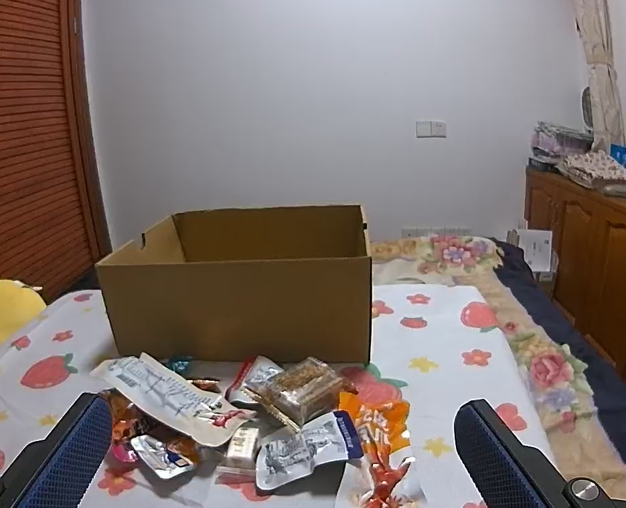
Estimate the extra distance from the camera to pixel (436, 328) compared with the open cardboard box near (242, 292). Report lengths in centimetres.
8 centimeters
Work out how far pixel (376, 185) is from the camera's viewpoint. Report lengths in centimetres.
230 centimeters
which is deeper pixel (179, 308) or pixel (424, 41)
Pixel (424, 41)
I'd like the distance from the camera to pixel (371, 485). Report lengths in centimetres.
27 centimeters
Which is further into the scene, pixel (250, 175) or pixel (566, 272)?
Pixel (250, 175)
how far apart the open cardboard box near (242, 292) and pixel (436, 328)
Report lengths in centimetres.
25 centimeters
